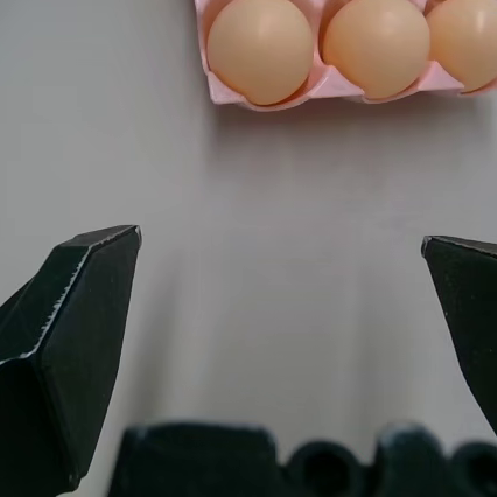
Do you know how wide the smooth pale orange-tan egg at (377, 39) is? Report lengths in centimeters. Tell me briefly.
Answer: About 3.9 centimetres, judging by the image.
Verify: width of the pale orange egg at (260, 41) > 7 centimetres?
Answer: No.
